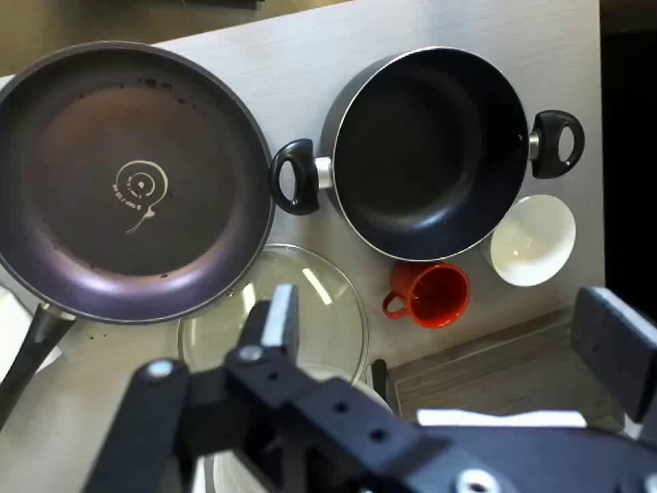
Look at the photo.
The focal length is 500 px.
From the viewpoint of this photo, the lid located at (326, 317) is 28 in away.
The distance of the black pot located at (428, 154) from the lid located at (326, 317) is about 10 in.
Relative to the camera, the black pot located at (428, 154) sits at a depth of 27 in.
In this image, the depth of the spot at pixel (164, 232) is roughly 24 in.
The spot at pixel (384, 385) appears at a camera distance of 30 in.
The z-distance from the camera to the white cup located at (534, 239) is 29 in.
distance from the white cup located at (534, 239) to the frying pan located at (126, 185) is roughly 22 in
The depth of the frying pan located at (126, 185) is 24 in.
